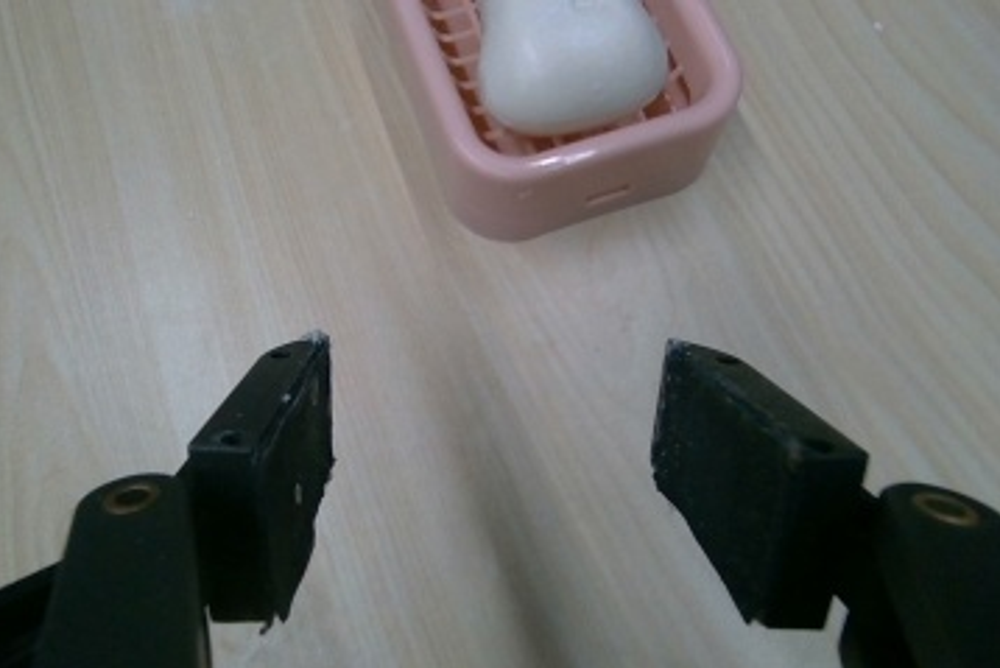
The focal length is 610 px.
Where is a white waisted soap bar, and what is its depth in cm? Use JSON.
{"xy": [574, 68], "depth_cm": 15.5}
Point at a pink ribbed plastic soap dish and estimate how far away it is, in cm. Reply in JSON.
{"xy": [529, 185], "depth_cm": 16.3}
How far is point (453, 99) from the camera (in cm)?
16.9
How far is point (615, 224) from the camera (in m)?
0.19
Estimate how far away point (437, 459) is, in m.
0.17
